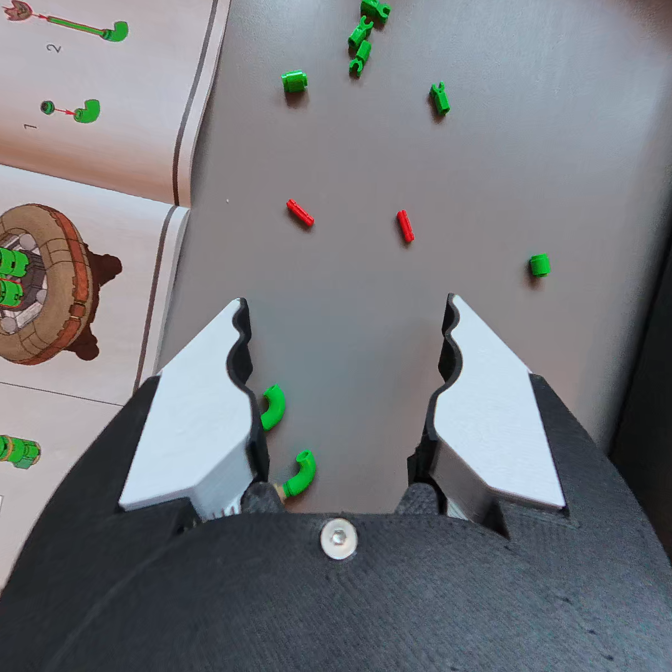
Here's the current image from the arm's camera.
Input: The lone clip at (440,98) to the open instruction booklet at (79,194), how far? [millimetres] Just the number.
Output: 176
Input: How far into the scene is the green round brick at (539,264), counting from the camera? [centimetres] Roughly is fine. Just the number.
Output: 15
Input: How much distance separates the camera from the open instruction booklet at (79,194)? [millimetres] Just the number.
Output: 146
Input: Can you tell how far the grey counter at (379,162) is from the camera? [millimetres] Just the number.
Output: 150
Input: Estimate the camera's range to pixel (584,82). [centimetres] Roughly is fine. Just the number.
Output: 15
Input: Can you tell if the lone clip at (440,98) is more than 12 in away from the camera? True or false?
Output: False
